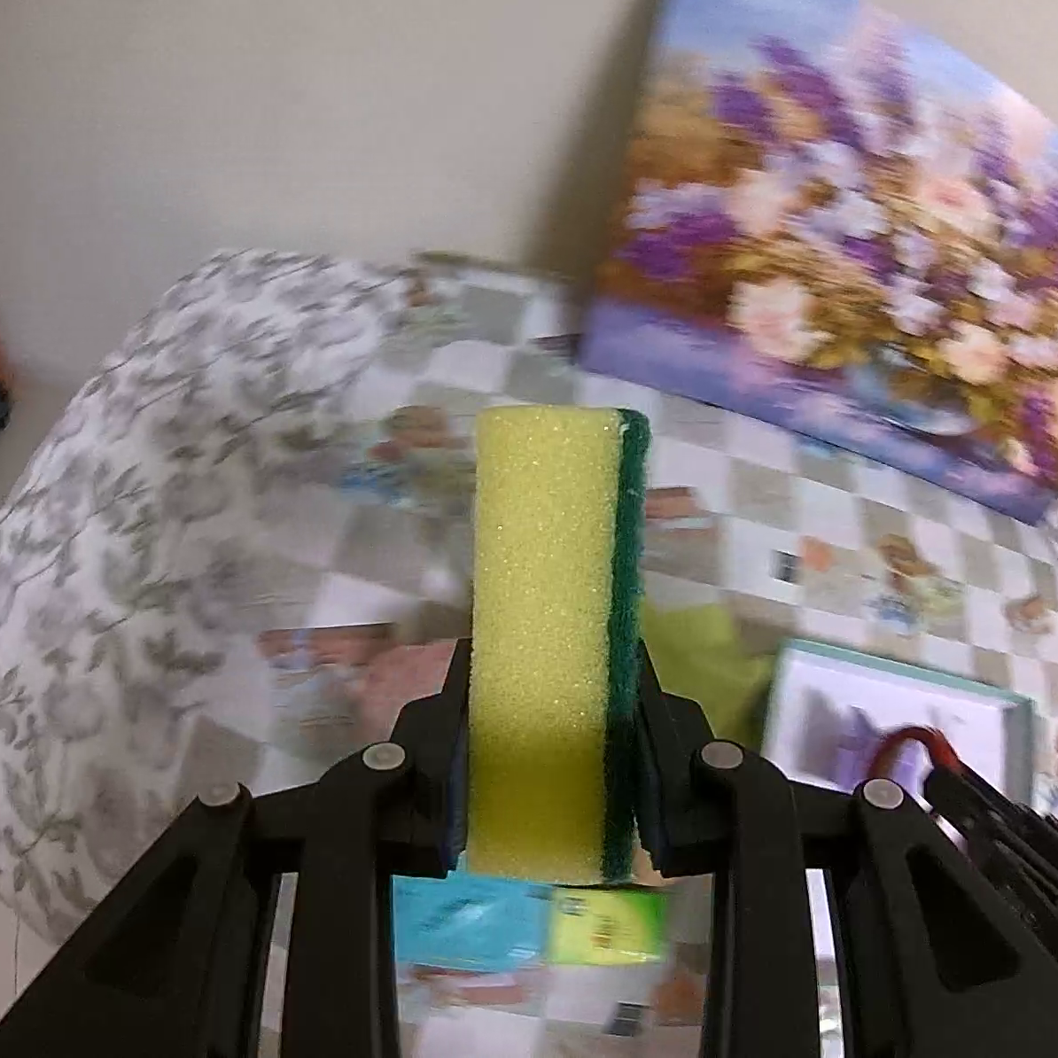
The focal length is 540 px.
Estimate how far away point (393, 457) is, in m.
0.395
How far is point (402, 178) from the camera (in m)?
0.455
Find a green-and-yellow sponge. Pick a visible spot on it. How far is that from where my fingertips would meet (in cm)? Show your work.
Where the fingertips would meet: pixel (543, 656), depth ≈ 13.1 cm
Green-and-yellow sponge: pixel (558, 471), depth ≈ 9.5 cm
Forward = object depth − fingertip depth = 9.5 − 13.1 = -3.6 cm
Right of the fingertips ≈ 0.3 cm
Down from the fingertips ≈ -4.2 cm
Straight-line distance = √(forward² + right² + down²) = √((-3.6)² + 0.3² + (-4.2)²) = 5.5 cm
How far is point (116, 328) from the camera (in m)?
0.677
